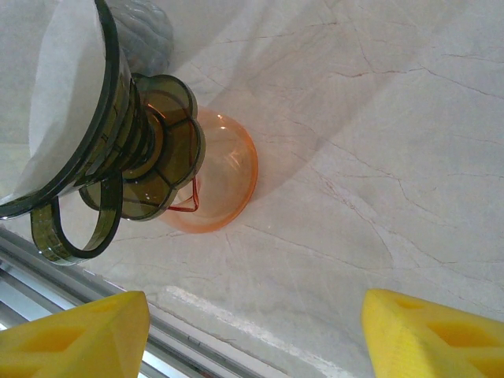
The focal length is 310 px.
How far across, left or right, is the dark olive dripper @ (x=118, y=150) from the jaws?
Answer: 5.7 cm to the left.
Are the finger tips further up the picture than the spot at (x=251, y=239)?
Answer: No.
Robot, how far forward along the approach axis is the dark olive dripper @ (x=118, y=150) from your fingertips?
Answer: 5.7 cm.
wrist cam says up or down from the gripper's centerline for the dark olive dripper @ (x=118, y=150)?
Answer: Up.
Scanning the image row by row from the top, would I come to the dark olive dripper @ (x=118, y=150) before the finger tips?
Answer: Yes.
